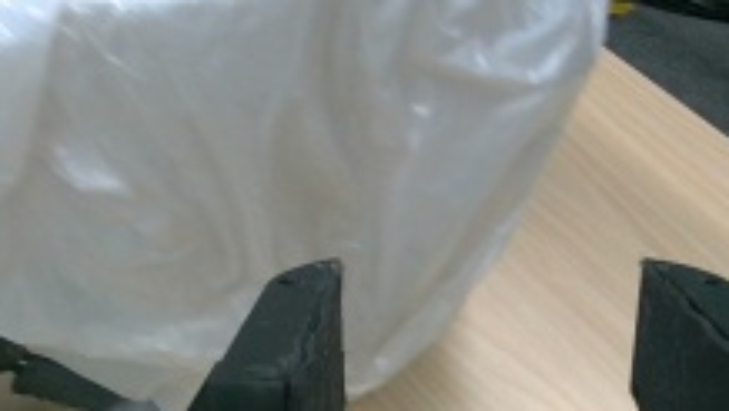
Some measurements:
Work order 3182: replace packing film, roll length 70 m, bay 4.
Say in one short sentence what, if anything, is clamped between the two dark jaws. Nothing is clamped between the jaws, though a pale plastic-wrapped item is right by the left one.
How far off is the bag located at (219, 118) from whoever took this picture in mm? Leave out the unit. 171
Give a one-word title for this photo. Plastic
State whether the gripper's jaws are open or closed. Open, spread apart
From the camera, how far is the point at (376, 299) in mm? Leave out the unit. 245
Tell me how far into the scene the point at (249, 135) sits, measured from the camera. Give it in mm. Leave out the unit. 177
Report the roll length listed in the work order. 70 m
